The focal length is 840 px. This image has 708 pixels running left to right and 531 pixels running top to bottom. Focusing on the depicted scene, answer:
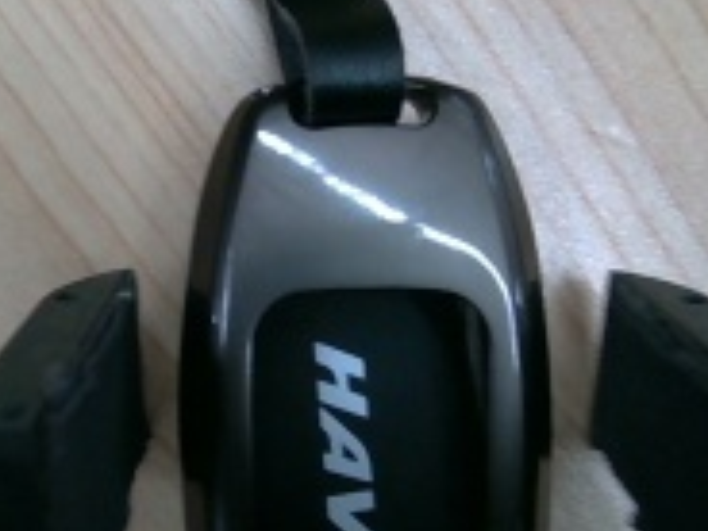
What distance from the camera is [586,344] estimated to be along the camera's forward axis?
0.11m

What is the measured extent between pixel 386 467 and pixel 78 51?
0.07 m

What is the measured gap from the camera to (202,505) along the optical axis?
0.283ft

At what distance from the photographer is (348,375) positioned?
0.10m

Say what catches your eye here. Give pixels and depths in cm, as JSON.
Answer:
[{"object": "glossy dark key fob", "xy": [359, 440], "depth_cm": 9.6}]

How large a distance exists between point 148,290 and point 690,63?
7.7 centimetres

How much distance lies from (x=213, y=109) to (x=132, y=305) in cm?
3.3

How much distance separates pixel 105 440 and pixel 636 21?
85 millimetres

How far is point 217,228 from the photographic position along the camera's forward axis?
9.3 cm

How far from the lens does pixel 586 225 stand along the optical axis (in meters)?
0.11

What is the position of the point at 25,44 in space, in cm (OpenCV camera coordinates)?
(-4.3, -2.9, 10.6)

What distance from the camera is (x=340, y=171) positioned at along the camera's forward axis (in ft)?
0.30

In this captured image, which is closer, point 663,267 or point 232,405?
point 232,405

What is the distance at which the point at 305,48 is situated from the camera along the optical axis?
0.09m

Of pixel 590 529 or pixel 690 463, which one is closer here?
pixel 690 463

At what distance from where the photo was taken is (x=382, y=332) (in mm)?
96

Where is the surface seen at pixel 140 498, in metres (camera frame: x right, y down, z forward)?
(-0.028, 0.030, 0.106)
